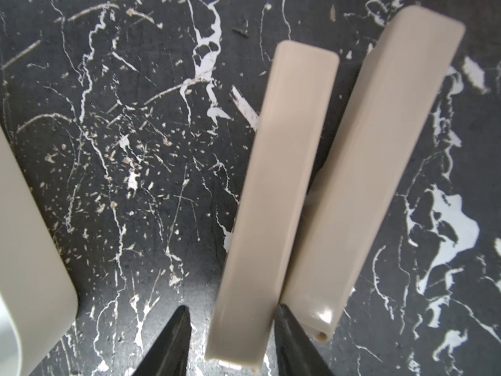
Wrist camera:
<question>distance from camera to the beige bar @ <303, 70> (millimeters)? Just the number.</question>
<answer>88</answer>
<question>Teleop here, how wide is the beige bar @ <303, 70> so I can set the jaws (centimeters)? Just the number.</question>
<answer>2.6</answer>
